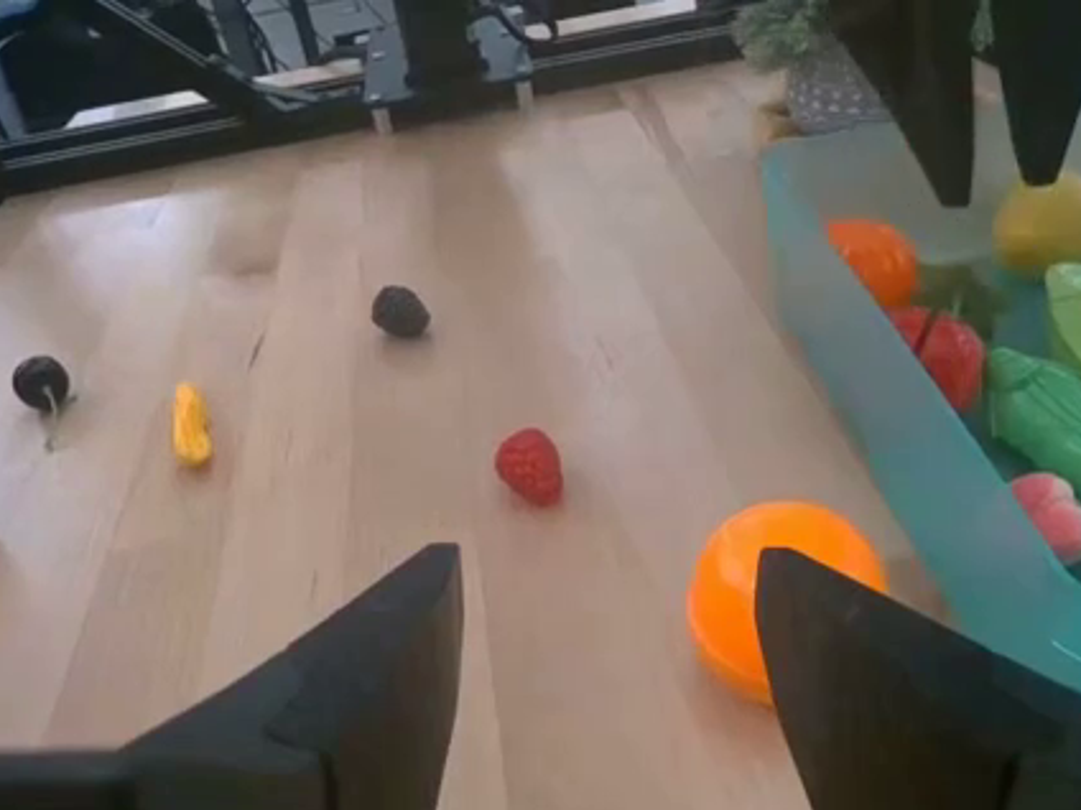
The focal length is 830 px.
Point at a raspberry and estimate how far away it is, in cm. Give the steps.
Pixel: (529, 464)
Opposite edges: (529, 429), (529, 503)
Span in the image = 503 - 429 = 74 px
Real span ≈ 2.7 cm
Distance = focal length × real span / span in the image = 830 × 2.7 / 74 = 30.3 cm
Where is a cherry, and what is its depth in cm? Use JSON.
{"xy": [42, 383], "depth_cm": 38.4}
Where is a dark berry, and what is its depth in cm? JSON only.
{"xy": [401, 312], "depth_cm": 38.8}
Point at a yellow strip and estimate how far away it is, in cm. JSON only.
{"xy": [187, 419], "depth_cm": 35.8}
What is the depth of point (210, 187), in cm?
58.1
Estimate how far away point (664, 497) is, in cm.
30.0
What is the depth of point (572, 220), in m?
0.47
